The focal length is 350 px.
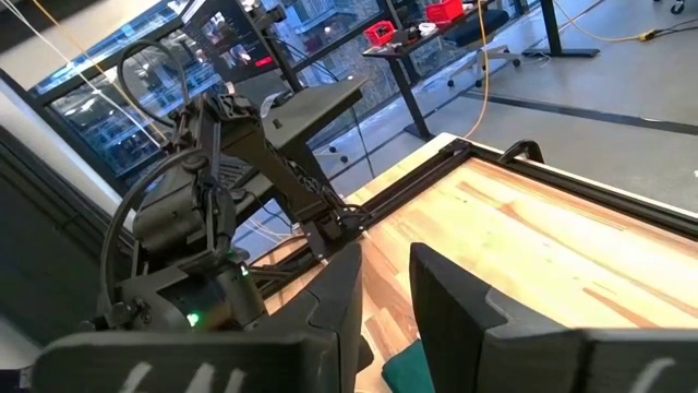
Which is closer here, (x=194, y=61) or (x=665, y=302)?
(x=665, y=302)

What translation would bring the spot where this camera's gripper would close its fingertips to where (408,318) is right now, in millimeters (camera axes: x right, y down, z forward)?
(71, 170, 448)

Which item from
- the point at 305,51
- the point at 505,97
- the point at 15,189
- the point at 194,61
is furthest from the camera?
the point at 305,51

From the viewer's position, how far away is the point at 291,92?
1.757m

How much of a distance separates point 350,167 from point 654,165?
2.232 m

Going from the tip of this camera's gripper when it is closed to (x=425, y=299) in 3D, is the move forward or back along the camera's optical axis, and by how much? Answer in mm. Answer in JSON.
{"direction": "back", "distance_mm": 21}

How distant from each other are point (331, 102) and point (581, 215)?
37.42 inches

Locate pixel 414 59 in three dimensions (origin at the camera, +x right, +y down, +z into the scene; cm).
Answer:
(64.4, -152.0, 389.3)

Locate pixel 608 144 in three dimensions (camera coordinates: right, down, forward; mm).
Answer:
(1430, -304, 2004)

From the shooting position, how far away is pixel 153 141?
3462mm

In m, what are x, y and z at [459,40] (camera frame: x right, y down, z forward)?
(0.979, -1.488, 3.354)

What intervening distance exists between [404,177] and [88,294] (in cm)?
281.1

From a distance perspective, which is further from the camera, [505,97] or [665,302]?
[505,97]

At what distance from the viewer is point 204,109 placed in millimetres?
419

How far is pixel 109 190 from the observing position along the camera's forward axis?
3.184m

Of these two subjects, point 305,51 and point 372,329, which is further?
point 305,51

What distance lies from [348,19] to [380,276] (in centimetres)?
365.4

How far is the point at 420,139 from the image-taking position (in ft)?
10.431

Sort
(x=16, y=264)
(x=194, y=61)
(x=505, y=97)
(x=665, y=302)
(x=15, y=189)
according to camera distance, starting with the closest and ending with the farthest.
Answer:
(x=665, y=302), (x=15, y=189), (x=16, y=264), (x=505, y=97), (x=194, y=61)

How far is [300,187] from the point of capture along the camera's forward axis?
0.659 metres

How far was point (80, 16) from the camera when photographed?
9.683 feet

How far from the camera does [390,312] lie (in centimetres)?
58.1

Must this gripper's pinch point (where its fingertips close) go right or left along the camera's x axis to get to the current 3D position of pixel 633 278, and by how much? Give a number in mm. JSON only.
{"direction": "right", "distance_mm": 338}

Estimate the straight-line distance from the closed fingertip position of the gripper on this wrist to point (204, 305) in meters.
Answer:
0.191

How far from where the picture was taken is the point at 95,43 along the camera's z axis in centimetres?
305.2

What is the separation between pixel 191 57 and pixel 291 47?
95.7cm

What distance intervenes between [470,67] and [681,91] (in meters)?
2.007
